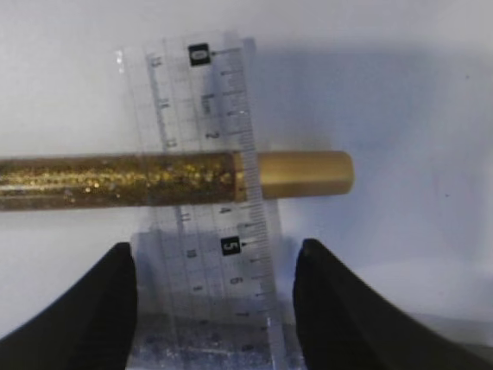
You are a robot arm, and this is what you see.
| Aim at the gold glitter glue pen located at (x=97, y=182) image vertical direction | up |
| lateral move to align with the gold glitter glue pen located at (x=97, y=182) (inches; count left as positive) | 1.2 |
